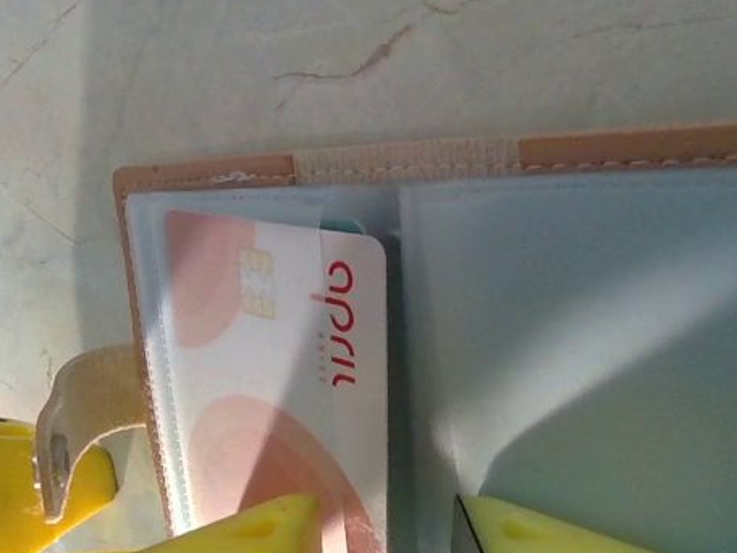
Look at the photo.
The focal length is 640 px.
From where the picture was taken, the spot at (81, 451) is about 5.4 inches away.
The distance of the spot at (521, 7) from the spot at (197, 109) is about 2.7 inches.
Judging by eye, the spot at (521, 7) is 3.1 inches from the camera.
The z-distance from the camera to the spot at (196, 212) is 4.4 inches.
The depth of the spot at (197, 109) is 4.9 inches.
A straight line from the spot at (123, 117) to the spot at (196, 212) would be 1.8 inches long.
